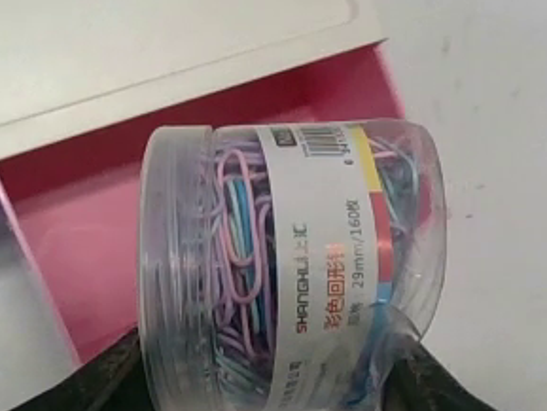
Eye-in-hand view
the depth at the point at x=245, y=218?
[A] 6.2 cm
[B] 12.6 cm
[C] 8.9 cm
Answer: B
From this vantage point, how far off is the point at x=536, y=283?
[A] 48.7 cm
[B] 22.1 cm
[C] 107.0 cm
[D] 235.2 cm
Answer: A
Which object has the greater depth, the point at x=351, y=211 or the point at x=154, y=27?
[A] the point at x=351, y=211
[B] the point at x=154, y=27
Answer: B
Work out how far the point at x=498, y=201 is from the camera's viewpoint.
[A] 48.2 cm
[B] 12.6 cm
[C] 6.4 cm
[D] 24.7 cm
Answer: A
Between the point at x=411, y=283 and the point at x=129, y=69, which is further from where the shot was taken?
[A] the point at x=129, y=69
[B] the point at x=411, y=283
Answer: A
